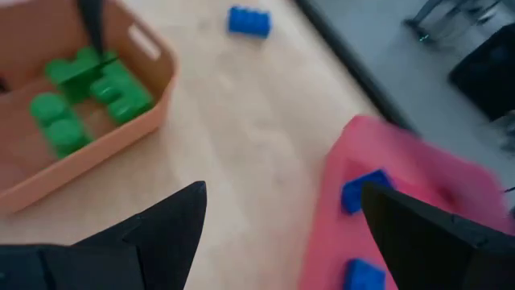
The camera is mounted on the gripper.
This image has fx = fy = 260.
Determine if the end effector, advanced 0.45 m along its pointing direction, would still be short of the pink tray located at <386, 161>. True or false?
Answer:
False.
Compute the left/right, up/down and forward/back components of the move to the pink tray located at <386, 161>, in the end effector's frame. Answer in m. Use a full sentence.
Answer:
It's 0.148 m right, 0.075 m down and 0.197 m forward in the gripper's frame.
